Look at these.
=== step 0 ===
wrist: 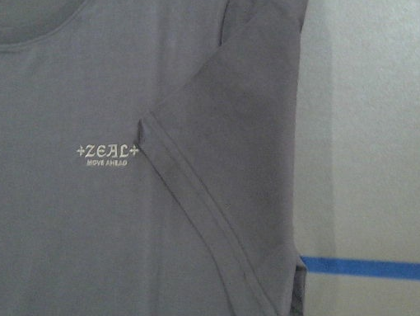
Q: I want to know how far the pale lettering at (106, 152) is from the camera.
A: Approximately 298 mm.
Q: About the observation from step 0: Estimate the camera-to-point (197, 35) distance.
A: Approximately 287 mm.
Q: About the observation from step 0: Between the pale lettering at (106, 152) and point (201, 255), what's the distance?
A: Approximately 110 mm.
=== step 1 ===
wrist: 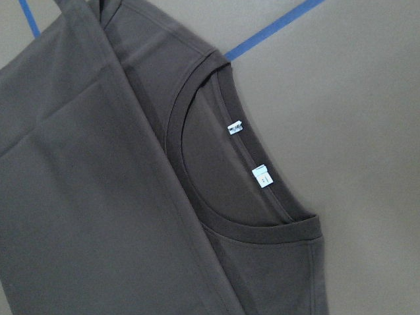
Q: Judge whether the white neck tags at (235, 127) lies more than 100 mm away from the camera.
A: Yes.
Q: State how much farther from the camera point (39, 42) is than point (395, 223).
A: Approximately 125 mm.
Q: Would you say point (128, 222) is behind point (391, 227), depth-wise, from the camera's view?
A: Yes.
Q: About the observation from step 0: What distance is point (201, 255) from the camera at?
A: Approximately 262 mm.
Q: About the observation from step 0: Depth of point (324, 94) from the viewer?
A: Approximately 252 mm.
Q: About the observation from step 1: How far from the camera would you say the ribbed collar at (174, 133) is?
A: Approximately 317 mm.
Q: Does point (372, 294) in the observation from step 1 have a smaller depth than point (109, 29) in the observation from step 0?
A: Yes.
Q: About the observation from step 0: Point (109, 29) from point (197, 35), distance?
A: Approximately 78 mm.
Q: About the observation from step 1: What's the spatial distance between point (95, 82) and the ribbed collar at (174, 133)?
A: Approximately 117 mm.
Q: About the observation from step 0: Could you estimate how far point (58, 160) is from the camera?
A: Approximately 311 mm.
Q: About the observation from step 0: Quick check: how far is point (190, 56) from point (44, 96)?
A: Approximately 132 mm.
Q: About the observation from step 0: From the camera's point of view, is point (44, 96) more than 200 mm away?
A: Yes.
